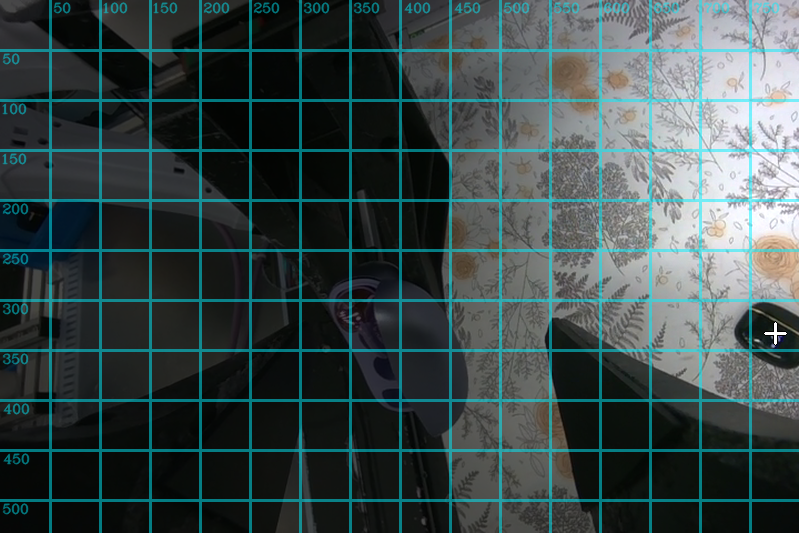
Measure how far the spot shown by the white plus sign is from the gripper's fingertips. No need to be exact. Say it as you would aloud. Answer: Three hundred sixty-five millimetres
